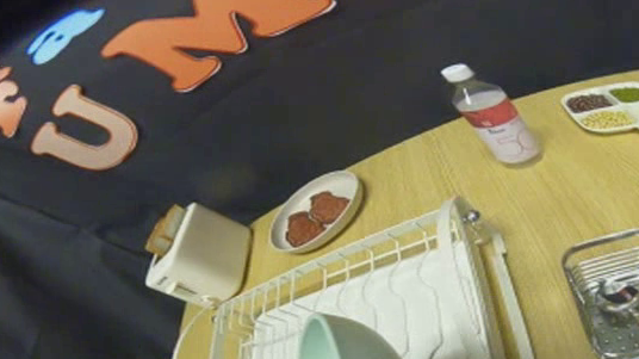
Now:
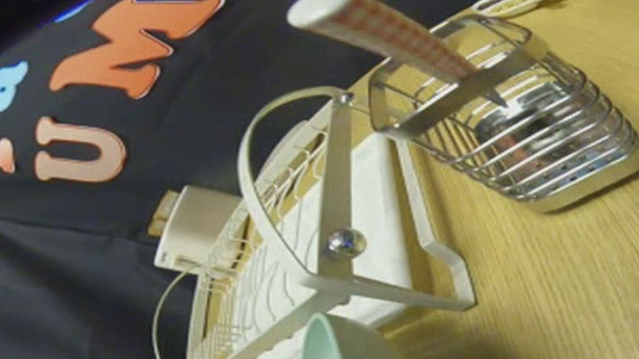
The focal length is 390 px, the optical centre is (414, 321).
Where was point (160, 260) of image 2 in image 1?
[155, 282]
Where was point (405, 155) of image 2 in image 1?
[503, 291]
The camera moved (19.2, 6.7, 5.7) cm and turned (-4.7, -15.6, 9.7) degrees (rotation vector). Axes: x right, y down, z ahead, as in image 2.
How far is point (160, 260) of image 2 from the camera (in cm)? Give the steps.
Match in image 1: (155, 282)
Lens distortion: too large to triangulate
Depth by eye ≈ 63.4 cm
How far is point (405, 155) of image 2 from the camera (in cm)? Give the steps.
Match in image 1: (503, 291)
Lens distortion: too large to triangulate
Depth by eye ≈ 29.6 cm
